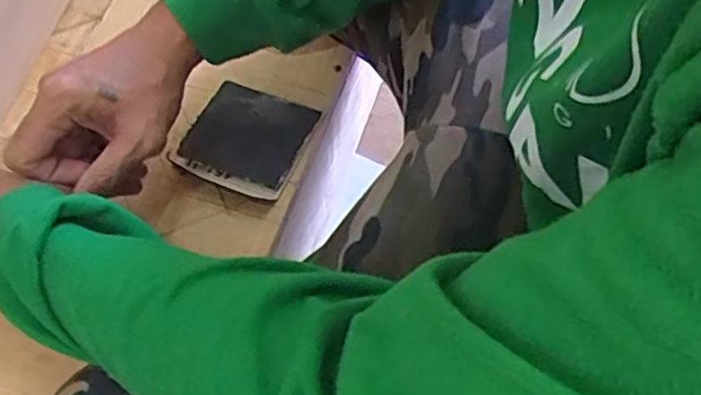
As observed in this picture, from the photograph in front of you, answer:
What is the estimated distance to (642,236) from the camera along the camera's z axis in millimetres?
138

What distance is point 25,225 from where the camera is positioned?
36.3cm

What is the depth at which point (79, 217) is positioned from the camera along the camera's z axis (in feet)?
1.221

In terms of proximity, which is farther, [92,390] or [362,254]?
[362,254]

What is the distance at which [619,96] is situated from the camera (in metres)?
0.207

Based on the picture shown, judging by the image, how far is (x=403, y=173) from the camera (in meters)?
0.420

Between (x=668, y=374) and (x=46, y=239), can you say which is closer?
(x=668, y=374)

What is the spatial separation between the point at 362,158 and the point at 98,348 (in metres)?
0.546

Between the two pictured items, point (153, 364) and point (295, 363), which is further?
point (153, 364)

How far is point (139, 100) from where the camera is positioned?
429 mm

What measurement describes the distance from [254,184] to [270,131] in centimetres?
5.6

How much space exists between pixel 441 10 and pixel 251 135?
191 millimetres

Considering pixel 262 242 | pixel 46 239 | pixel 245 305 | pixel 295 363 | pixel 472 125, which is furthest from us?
pixel 262 242

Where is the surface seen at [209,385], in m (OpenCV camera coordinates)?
(-0.057, 0.075, 0.276)

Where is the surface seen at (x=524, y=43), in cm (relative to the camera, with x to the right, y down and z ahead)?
(8.8, -7.8, 36.6)

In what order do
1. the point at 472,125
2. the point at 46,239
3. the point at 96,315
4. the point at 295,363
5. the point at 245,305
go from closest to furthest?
1. the point at 295,363
2. the point at 245,305
3. the point at 96,315
4. the point at 46,239
5. the point at 472,125

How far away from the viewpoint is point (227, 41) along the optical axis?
1.547 feet

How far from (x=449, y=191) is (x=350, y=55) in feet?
0.913

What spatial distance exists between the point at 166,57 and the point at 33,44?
0.792 feet

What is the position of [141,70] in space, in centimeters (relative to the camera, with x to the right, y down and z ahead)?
(-13.2, -8.0, 43.5)

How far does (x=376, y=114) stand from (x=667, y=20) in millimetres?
690

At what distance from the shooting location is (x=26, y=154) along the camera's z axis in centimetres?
42.2

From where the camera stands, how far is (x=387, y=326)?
0.745 ft
